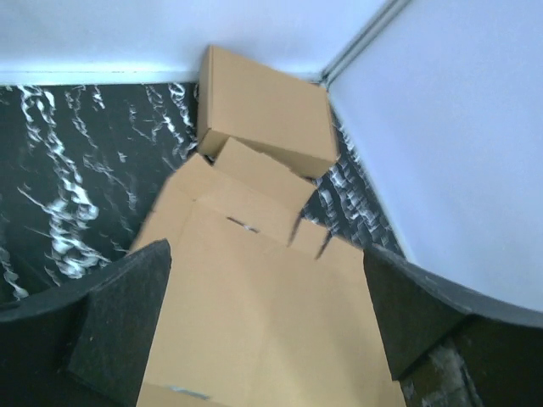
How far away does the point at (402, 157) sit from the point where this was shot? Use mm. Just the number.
760
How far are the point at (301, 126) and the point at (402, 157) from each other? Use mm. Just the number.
291
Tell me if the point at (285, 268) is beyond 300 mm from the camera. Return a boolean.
True
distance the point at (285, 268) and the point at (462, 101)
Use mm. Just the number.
471
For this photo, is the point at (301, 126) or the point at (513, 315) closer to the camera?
point at (513, 315)
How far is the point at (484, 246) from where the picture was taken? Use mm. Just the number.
663
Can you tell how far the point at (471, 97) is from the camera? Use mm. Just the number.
624
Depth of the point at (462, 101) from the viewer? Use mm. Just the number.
636
